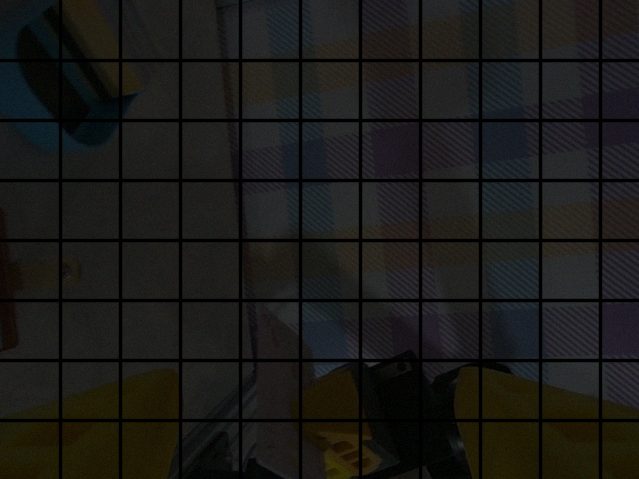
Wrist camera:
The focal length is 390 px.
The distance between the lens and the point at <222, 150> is 68.4 centimeters.
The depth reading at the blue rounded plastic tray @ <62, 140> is 31.0 centimeters.
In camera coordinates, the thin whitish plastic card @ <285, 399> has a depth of 18.7 centimeters.
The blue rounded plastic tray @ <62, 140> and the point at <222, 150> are 38.5 centimeters apart.
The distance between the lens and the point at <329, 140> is 75.4 centimeters.
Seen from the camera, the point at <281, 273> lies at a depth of 78.6 centimeters.
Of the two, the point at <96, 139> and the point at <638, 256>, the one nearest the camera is the point at <96, 139>.
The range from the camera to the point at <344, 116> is 74.5 centimeters.
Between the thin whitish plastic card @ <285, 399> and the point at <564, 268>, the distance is 66.7 centimeters.
